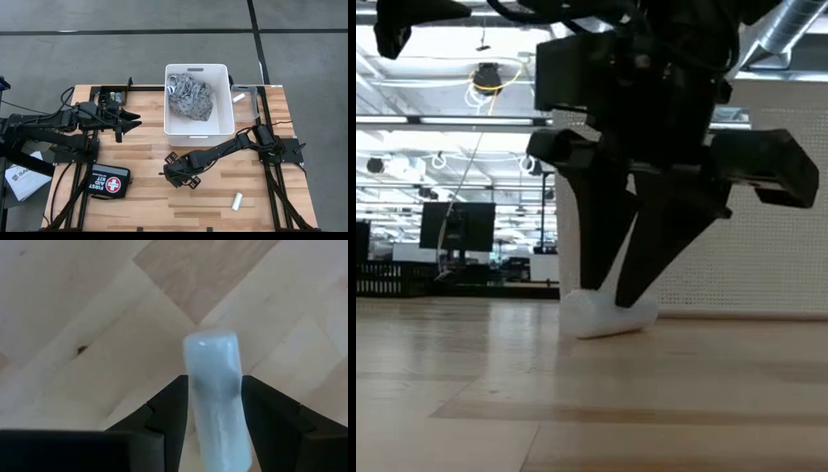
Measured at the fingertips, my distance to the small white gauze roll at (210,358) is 1.3 cm.
